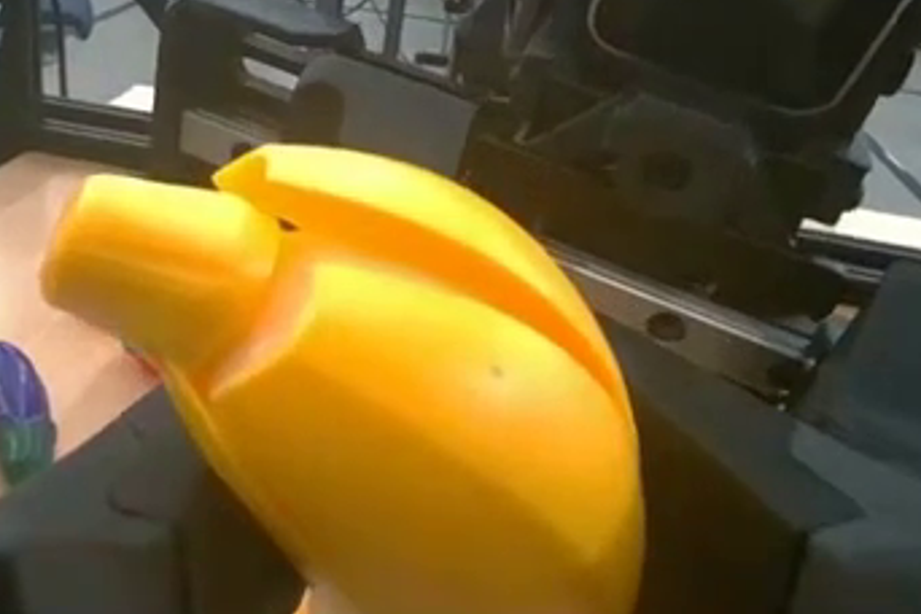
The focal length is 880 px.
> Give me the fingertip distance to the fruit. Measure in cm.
4.4 cm.
